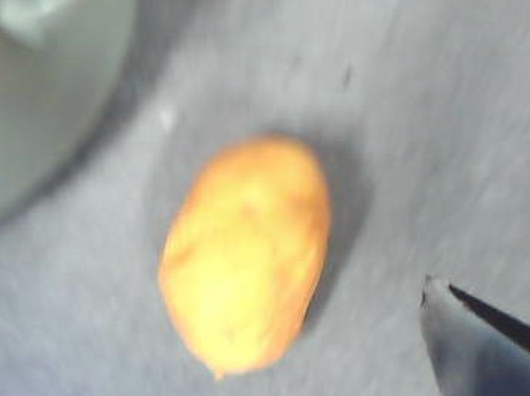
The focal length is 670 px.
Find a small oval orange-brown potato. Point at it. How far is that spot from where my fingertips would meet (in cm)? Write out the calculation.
Where the fingertips would meet: pixel (188, 293), depth ~ 13.4 cm
Small oval orange-brown potato: pixel (245, 248), depth ~ 24.7 cm
Forward = object depth - fingertip depth = 24.7 - 13.4 = 11.3 cm
Right of the fingertips ~ 2.1 cm
Down from the fingertips ~ 0.5 cm
Straight-line distance = sqrt(forward**2 + right**2 + down**2) = sqrt(11.3**2 + 2.1**2 + 0.5**2) = 11.5 cm
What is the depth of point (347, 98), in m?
0.305
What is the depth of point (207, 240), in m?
0.253
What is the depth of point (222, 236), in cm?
25.1
